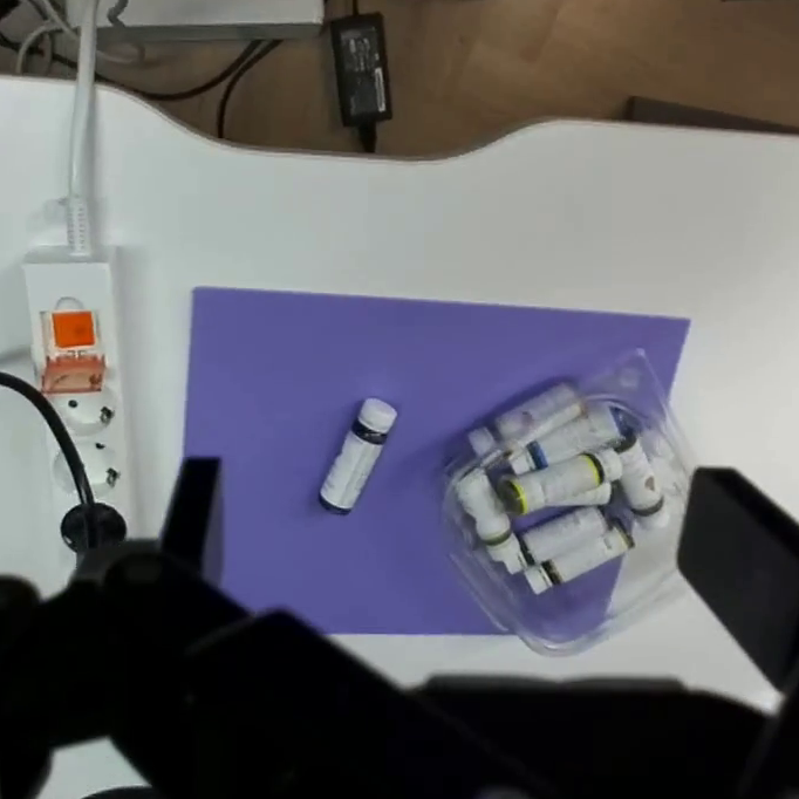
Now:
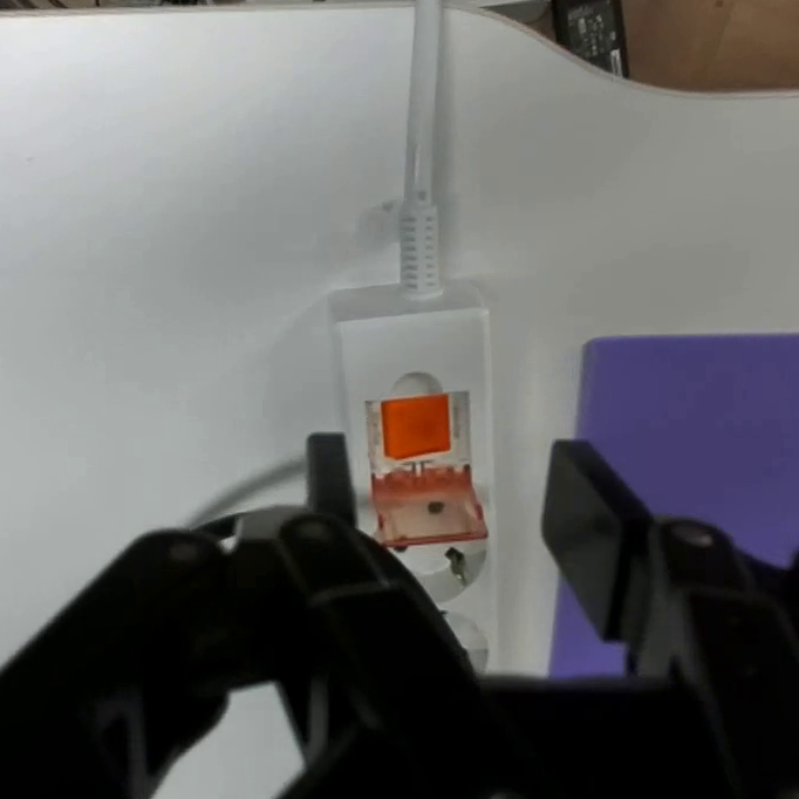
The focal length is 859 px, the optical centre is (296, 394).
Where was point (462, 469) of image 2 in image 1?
[100, 356]
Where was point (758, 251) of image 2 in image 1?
[286, 242]
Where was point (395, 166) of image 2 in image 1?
[68, 175]
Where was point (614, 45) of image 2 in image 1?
[377, 64]
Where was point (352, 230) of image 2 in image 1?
[42, 210]
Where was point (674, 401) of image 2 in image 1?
[245, 328]
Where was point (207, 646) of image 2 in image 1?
on the gripper
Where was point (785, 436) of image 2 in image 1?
[312, 353]
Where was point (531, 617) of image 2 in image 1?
[167, 461]
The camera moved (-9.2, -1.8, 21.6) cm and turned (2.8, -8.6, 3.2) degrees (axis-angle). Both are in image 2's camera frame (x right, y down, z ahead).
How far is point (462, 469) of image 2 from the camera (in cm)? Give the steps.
In image 1: (100, 356)
Lens distortion: small
With the camera's turn undone = (100, 356) rotated by (-2.8, 8.6, -3.2) degrees = (232, 406)
Disparity in x = 232 - 462 = -230 px
Pixels from centre = 232 - 296 = -64 px
Depth = (focal length * move right - pixels from centre * move ahead) / disparity = (859 * (-9.2) - (-64) * 21.6) / (-230) = (-7902.8 - (-1382.4)) / (-230) = -6520.4 / (-230) = 28.3 cm
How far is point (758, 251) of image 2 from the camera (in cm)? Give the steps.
In image 1: (286, 242)
Lens distortion: small
With the camera's turn undone = (286, 242) rotated by (-2.8, 8.6, -3.2) degrees = (408, 281)
Disparity in x = 408 - 758 = -350 px
Pixels from centre = 408 - 296 = 112 px
Depth = (focal length * move right - pixels from centre * move ahead) / disparity = (859 * (-9.2) - 112 * 21.6) / (-350) = (-7902.8 - 2419.2) / (-350) = -10322 / (-350) = 29.5 cm
